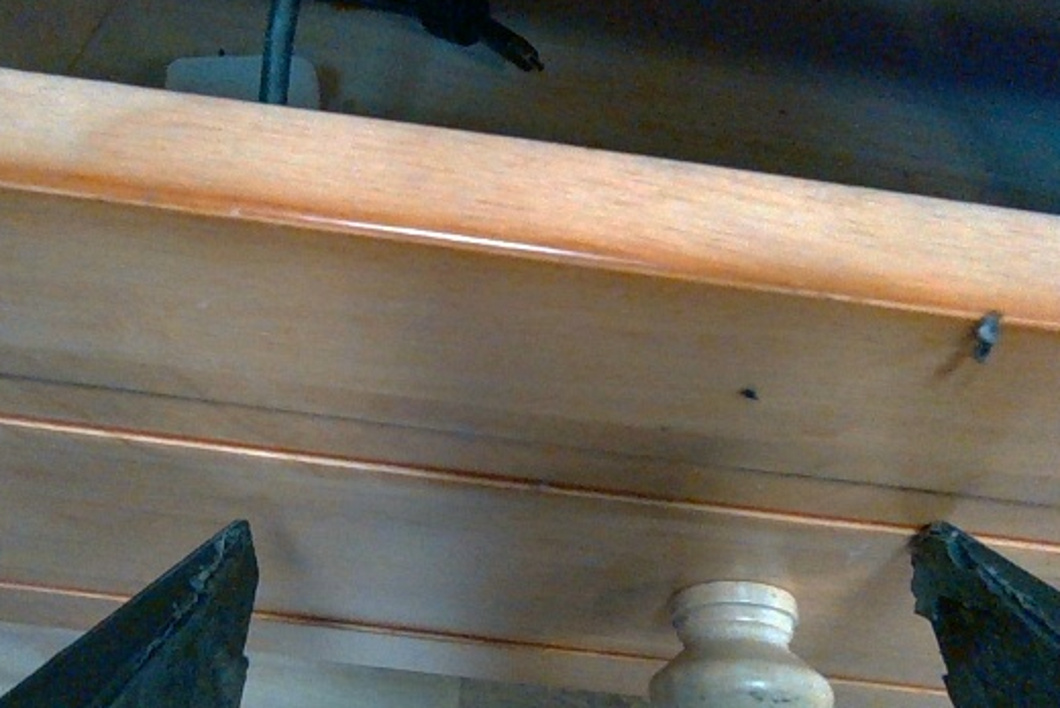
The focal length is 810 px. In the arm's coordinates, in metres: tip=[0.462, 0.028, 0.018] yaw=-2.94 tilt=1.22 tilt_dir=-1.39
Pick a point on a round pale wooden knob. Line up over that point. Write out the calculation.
Round pale wooden knob: at (743, 662)
Spot straight below the gripper: (572, 540)
Gap right in the image ≈ 0.021 m
Gap up in the image ≈ -0.012 m
Image right, in the arm's axes = (cos(yaw), sin(yaw)) = (cos(-2.94), sin(-2.94)) = (-0.980, -0.200)
Image up, in the arm's axes = (-sin(yaw), cos(yaw)) = (0.200, -0.980)
Move = gap right × image right + gap up × image up = 0.021 × (-0.980, -0.200) + (-0.012) × (0.200, -0.980) = (-0.023, 0.008) m
New position = tip + move = (0.462, 0.028) + (-0.023, 0.008) = (0.439, 0.036) m
Distance to move = √((-0.023)² + 0.008²) = 0.024 m
Lined up before the move (within 0.02 m)? 0.024 ≥ 0.02, so no
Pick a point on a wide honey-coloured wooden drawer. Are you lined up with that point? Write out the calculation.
Wide honey-coloured wooden drawer: at (469, 268)
Spot straight below the gripper: (572, 540)
Gap right in the image ≈ -0.014 m
Gap up in the image ≈ 0.001 m
Image right, in the arm's axes = (cos(yaw), sin(yaw)) = (cos(-2.94), sin(-2.94)) = (-0.980, -0.200)
Image up, in the arm's axes = (-sin(yaw), cos(yaw)) = (0.200, -0.980)
Move = gap right × image right + gap up × image up = -0.014 × (-0.980, -0.200) + 0.001 × (0.200, -0.980) = (0.014, 0.002) m
New position = tip + move = (0.462, 0.028) + (0.014, 0.002) = (0.476, 0.030) m
Distance to move = √(0.014² + 0.002²) = 0.014 m
Lined up (within 0.02 m)? 0.014 < 0.02, so yes
